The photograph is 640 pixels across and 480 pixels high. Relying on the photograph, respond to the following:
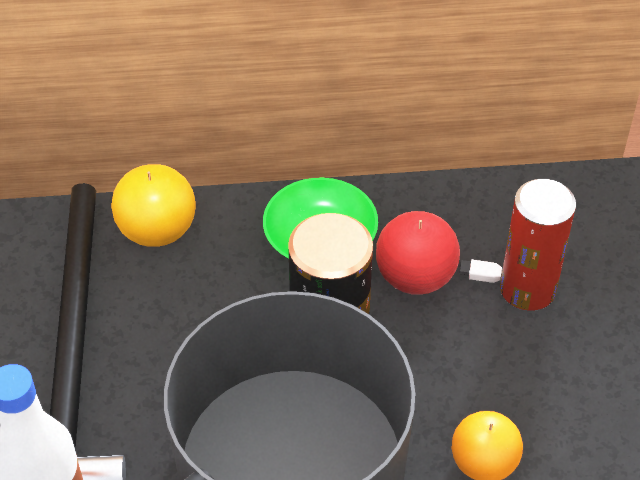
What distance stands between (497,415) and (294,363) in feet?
0.628

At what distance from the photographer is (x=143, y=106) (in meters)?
1.665

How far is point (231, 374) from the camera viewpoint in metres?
1.171

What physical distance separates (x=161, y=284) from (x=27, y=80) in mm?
469

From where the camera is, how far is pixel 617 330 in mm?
1231

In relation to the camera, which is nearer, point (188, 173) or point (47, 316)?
point (47, 316)

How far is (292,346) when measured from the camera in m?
1.169

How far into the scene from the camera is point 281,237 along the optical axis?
1291mm

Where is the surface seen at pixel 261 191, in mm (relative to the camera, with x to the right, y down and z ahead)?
(-59, -49, 1340)

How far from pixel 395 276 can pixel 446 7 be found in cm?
48.7

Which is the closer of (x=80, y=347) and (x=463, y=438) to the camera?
(x=463, y=438)

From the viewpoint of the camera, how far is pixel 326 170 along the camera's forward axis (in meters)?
1.788

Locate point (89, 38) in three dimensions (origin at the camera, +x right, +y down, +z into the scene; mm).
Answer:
(-274, -239, 1571)

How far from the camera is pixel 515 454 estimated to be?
43.30 inches

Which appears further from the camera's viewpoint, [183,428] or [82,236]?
[82,236]

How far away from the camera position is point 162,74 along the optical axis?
1.626m

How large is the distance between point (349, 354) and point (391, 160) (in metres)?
0.667
